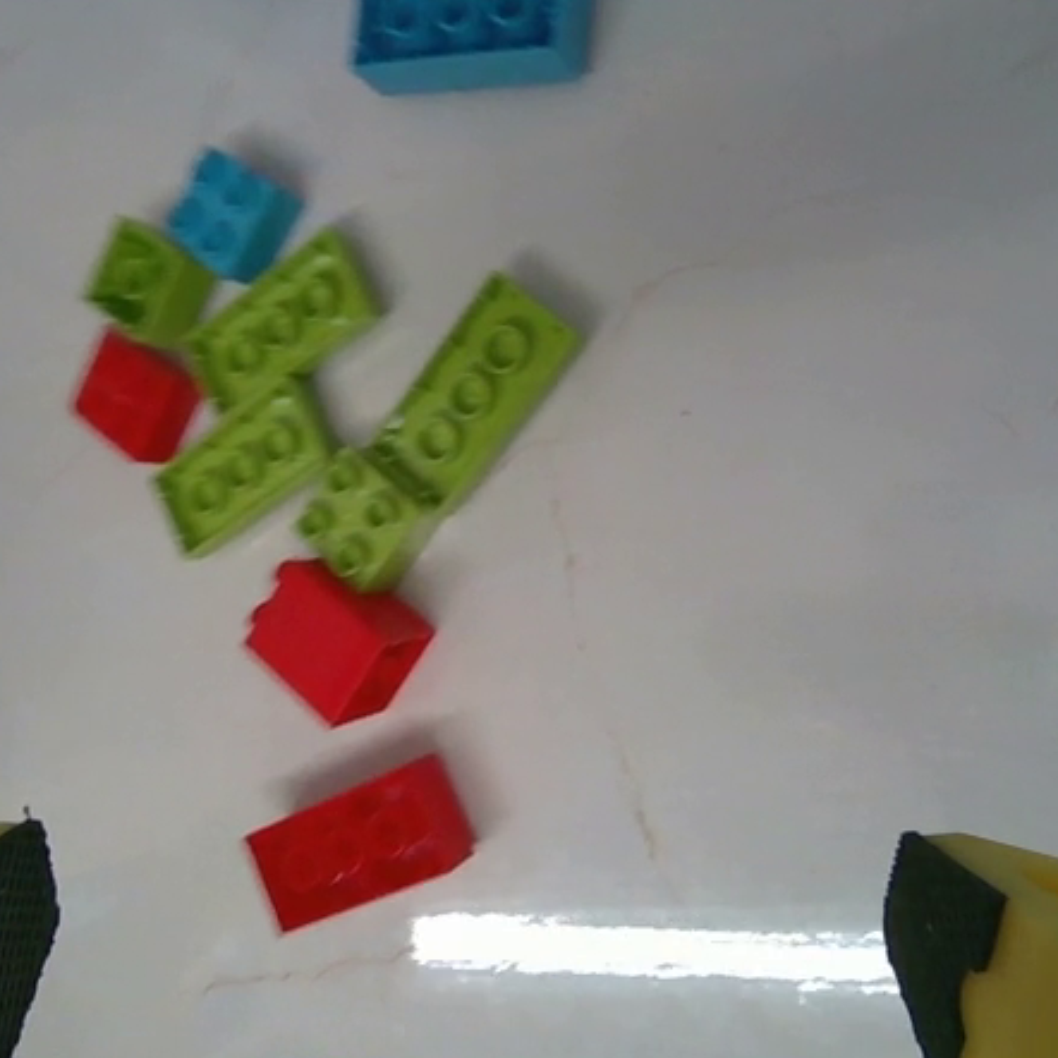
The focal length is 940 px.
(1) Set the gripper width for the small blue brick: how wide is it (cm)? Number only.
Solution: 3.5
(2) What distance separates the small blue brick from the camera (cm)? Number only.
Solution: 28.7
